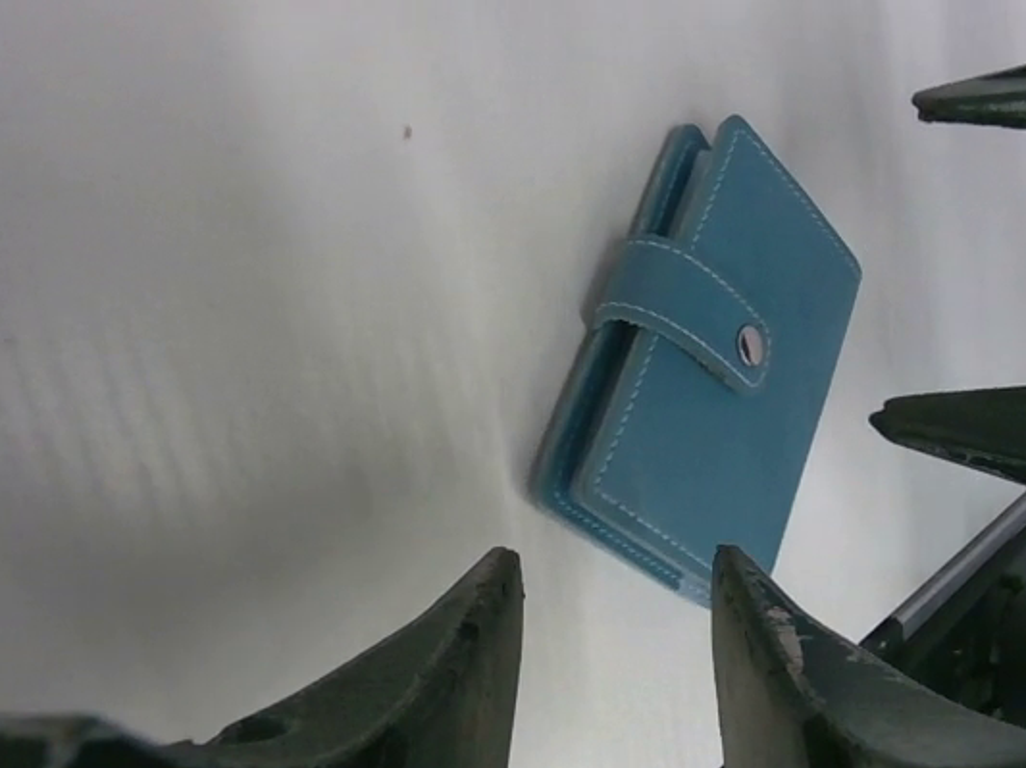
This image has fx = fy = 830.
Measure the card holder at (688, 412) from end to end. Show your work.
True size ~ 10.7 cm
Edge pixels: (634, 565), (783, 169)
Size in the image = sqrt((783 - 634)**2 + (565 - 169)**2) = 423 px
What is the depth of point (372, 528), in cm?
15.2
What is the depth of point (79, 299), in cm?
11.6
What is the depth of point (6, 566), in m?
0.112
